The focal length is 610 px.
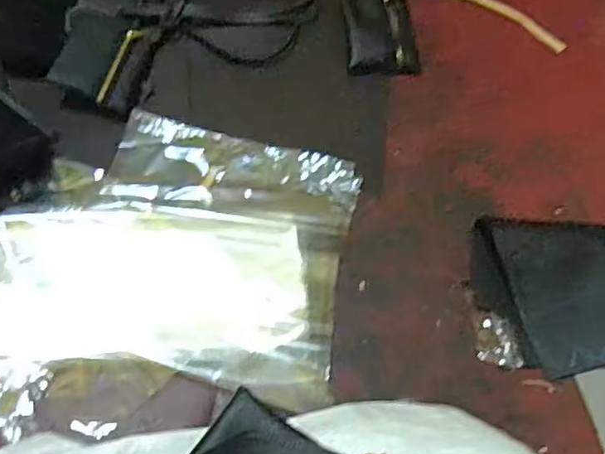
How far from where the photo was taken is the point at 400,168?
82.5 centimetres

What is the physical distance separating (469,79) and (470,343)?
413 mm

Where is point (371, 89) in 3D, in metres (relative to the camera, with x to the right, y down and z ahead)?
(0.092, -0.188, 0.895)

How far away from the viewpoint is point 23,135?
72.8 cm

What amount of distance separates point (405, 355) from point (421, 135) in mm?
313

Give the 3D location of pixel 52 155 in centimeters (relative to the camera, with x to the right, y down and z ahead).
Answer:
(-31.3, -8.7, 74.1)

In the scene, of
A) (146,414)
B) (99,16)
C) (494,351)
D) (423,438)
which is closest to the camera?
(423,438)

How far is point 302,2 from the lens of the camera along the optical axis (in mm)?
924

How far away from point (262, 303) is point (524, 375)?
0.308 metres

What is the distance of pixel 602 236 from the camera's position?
805 millimetres

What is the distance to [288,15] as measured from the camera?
917 millimetres

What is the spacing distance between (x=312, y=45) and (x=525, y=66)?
0.320 meters

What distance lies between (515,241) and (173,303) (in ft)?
1.419

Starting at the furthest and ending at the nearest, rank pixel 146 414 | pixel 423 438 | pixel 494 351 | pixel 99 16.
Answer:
1. pixel 99 16
2. pixel 494 351
3. pixel 146 414
4. pixel 423 438

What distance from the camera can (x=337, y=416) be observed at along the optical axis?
52.4 cm

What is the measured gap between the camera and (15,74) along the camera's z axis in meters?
0.768

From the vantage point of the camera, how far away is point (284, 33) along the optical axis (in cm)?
90.8

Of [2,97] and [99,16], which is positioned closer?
[2,97]

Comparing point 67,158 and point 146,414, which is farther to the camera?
point 67,158

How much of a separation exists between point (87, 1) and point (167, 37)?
12.1cm

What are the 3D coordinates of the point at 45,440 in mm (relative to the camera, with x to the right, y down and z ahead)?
(-257, 215, 572)

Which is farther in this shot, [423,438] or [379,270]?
[379,270]

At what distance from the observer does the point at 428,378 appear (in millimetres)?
702
